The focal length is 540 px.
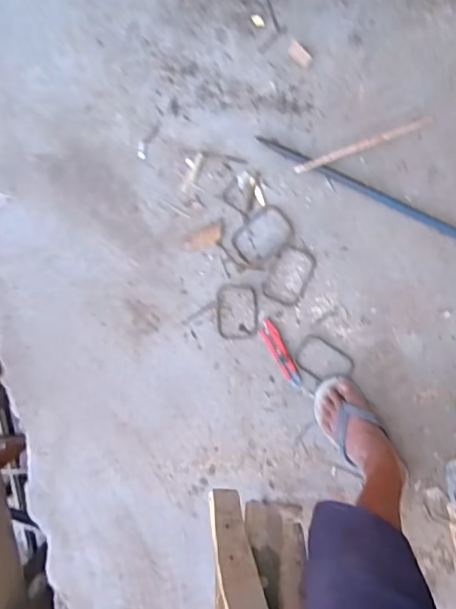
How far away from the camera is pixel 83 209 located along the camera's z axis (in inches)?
45.82

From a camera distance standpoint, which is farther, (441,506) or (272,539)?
(441,506)

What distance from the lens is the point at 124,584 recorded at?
1315mm

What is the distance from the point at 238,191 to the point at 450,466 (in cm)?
72.4

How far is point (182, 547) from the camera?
1276mm

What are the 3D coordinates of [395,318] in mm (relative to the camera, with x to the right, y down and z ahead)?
(347, 26, 1103)

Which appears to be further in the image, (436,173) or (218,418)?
(218,418)

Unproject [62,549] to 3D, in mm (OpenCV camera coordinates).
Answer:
(-360, 531, 1316)

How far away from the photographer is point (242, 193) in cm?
110.4

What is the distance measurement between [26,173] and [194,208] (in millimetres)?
374

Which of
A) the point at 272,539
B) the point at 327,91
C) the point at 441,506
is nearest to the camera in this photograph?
the point at 272,539

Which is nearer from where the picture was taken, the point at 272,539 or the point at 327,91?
the point at 272,539

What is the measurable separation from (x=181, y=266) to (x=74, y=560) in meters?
0.706

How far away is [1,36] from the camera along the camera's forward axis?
110.1 centimetres

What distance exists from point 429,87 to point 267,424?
0.776 meters

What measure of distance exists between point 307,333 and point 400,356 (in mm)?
197

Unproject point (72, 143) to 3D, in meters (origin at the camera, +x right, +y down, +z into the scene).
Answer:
(-0.328, -0.344, 1.134)

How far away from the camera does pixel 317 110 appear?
41.09 inches

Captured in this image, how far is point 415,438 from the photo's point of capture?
1.143m

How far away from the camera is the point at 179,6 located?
1.044 meters

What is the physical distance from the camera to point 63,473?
1292 mm

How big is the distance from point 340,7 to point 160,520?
1.155 meters

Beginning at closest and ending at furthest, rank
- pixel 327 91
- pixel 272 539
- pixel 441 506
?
pixel 272 539 < pixel 327 91 < pixel 441 506
